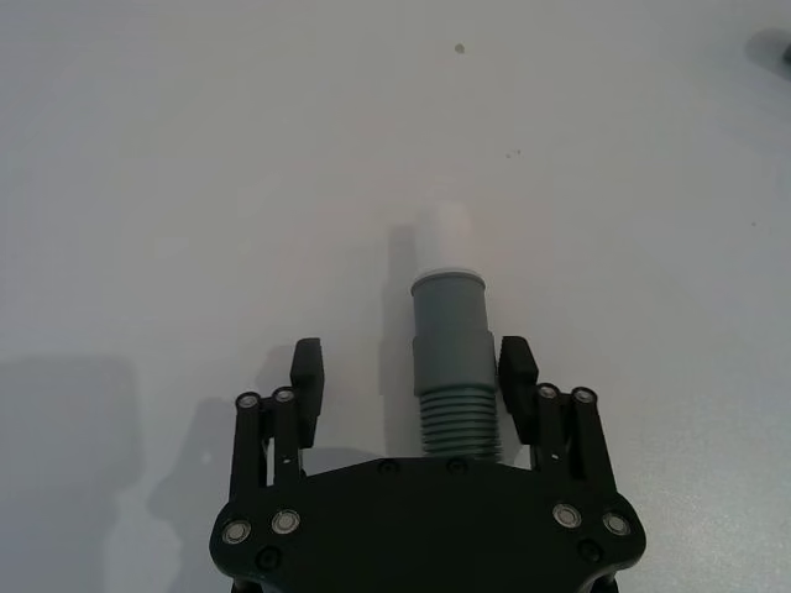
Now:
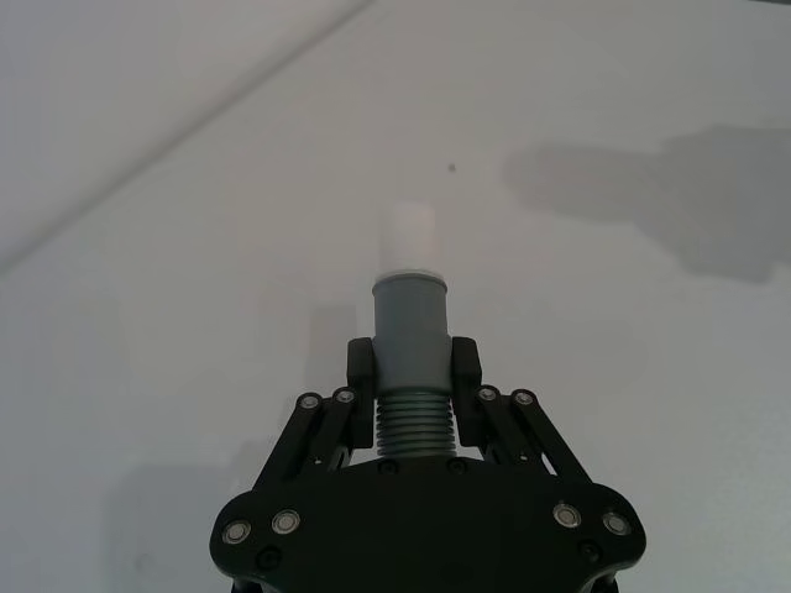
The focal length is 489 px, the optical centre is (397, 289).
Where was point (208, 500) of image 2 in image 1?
[130, 425]
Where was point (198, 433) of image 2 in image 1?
[125, 343]
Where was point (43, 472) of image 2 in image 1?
out of view
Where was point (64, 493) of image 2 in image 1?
out of view
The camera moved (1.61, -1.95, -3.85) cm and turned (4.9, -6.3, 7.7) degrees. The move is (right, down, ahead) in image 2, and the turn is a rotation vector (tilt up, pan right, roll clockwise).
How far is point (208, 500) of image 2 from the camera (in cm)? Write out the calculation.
Same point in image 1: (130, 425)
Lens distortion: small
Corrected for the turn = (130, 425) rotated by (-4.9, 6.3, -7.7) degrees = (212, 494)
Parallax in y = 494 - 500 = -6 px, too small to triangulate
Depth by eye: about 21.7 cm
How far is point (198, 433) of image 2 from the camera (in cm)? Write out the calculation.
Same point in image 1: (125, 343)
Lens distortion: small
Corrected for the turn = (125, 343) rotated by (-4.9, 6.3, -7.7) degrees = (200, 413)
Parallax in y = 413 - 433 = -20 px
Pixels from centre = 413 - 289 = 124 px
Depth = (focal length * move down - pixels from centre * move ahead) / parallax = (489 * (-1.95) - 124 * (-3.85)) / (-20) = (-953.55 - (-477.4)) / (-20) = -476.15 / (-20) = 23.8 cm
